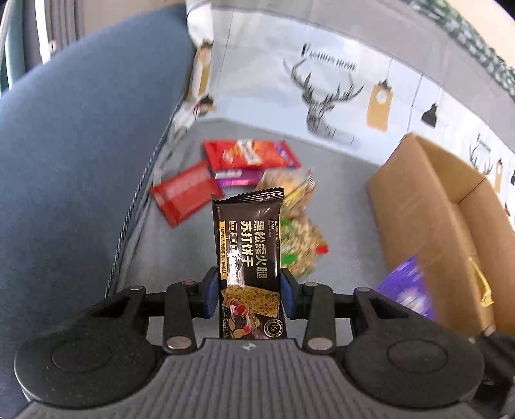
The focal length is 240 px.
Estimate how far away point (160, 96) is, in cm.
25.8
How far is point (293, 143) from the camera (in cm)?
39.9
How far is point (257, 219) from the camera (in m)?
0.150
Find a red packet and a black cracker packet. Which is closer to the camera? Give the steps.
Red packet: pixel (181, 195), depth ≈ 27.4 cm
Black cracker packet: pixel (247, 220), depth ≈ 15.0 cm
Compare the depths: 15.0 < 27.4
Closer to the camera: black cracker packet
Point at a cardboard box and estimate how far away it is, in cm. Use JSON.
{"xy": [438, 211], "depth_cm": 21.4}
